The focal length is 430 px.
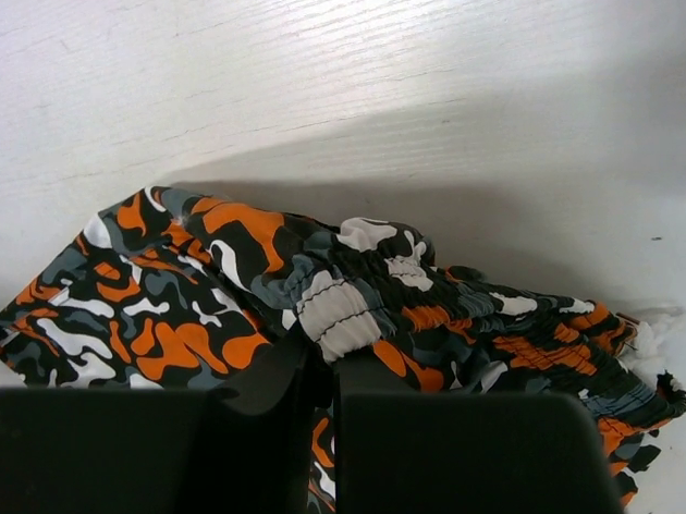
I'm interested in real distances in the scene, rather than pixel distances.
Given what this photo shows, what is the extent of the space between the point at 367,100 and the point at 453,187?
0.062 meters

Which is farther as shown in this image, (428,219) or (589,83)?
(428,219)

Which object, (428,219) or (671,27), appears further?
(428,219)

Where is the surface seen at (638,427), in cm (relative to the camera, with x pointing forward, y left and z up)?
(20.2, -14.3, -8.2)

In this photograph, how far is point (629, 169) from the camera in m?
0.197

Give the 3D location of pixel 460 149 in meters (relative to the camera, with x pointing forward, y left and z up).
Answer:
(0.212, -0.058, 0.053)

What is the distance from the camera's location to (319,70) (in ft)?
0.697

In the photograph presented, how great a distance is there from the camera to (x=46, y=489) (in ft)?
0.095

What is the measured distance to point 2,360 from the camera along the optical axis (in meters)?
0.366

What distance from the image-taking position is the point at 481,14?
0.184m

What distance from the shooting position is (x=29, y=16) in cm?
24.1

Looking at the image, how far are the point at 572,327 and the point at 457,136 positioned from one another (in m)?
0.108

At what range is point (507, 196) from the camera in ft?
0.711

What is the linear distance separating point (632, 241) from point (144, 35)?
0.275 m

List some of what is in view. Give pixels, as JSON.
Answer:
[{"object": "elastic band", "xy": [345, 313]}]

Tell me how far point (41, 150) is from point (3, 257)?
12.0 cm

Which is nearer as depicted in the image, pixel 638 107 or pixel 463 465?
pixel 463 465

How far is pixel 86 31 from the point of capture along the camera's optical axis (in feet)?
0.774
